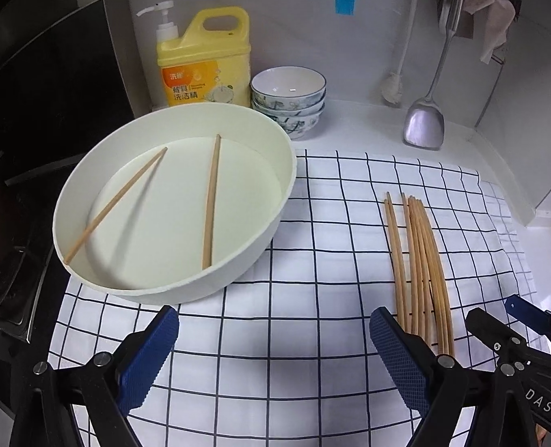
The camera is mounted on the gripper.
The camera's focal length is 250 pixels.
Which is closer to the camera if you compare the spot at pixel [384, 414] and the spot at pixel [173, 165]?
spot at pixel [384, 414]
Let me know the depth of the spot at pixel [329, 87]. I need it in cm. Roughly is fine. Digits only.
41
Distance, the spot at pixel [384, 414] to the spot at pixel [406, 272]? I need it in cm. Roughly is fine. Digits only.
16
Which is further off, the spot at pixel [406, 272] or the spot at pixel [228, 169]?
spot at pixel [228, 169]
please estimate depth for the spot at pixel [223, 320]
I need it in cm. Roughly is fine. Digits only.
22
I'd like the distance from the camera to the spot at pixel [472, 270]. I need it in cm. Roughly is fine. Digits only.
26
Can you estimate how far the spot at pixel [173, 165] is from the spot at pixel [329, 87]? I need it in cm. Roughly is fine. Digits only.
31
